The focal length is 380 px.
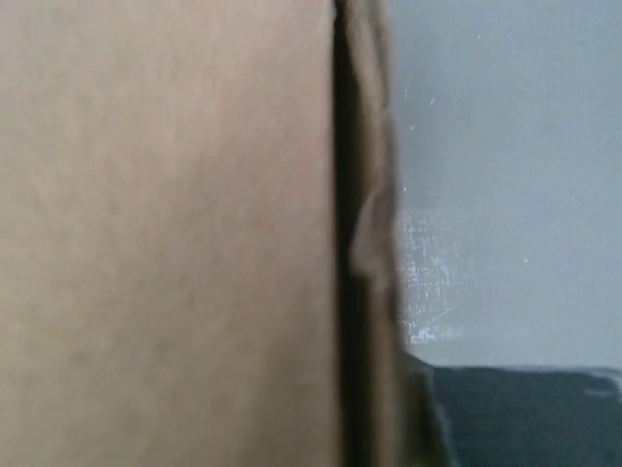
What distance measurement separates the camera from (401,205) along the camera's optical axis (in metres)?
0.205

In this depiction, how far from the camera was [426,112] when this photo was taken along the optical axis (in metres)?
0.203

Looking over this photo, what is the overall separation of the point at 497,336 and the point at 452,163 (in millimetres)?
98

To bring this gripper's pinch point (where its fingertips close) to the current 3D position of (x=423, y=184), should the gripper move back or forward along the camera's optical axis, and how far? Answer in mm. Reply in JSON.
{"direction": "forward", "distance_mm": 56}

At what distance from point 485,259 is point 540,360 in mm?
66

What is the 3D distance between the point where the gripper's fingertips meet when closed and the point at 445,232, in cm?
9.8

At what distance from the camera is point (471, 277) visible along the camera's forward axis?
20.8cm

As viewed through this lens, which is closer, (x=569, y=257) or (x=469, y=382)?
(x=469, y=382)

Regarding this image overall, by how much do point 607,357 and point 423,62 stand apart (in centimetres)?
19.4

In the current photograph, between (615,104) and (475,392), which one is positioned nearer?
(475,392)

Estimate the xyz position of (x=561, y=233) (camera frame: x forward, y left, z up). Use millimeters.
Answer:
(209, -139, 2)

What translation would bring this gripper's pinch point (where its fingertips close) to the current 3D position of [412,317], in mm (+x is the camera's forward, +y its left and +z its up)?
(59, -59, -24)

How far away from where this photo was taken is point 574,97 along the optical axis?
0.206 m

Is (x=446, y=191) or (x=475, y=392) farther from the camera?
(x=446, y=191)

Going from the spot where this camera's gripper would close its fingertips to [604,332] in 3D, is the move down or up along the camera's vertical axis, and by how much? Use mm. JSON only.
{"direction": "down", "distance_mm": 34}

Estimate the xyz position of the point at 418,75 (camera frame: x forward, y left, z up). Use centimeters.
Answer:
(20.2, -5.7, 8.6)

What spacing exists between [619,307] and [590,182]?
73 millimetres

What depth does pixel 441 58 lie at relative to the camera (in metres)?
0.202

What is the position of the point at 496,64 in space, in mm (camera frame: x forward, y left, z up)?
(204, -100, 93)

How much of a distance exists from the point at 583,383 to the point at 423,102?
0.635 ft

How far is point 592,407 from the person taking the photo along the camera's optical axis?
32 mm

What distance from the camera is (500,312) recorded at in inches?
8.24

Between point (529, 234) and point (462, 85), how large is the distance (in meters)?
0.089

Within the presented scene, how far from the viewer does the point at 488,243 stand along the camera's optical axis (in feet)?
0.681

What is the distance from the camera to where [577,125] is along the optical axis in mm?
207
